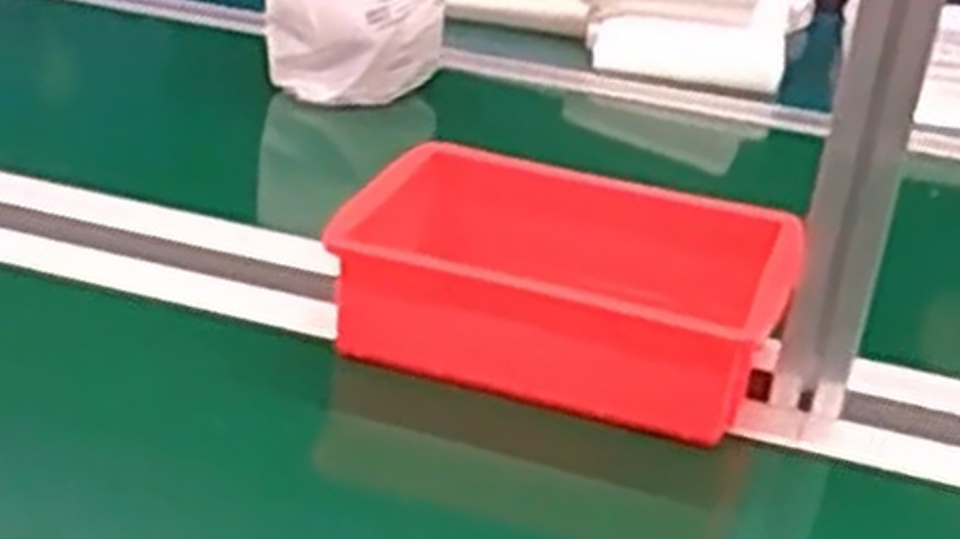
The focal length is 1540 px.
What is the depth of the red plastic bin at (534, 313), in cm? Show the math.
Edges: (327, 225), (773, 335)
True span ≈ 26.6 cm
Span in the image = √((773 - 327)² + (335 - 225)²) = 459 px
Distance = focal length × true span / span in the image = 1540 × 26.6 / 459 = 89.2 cm
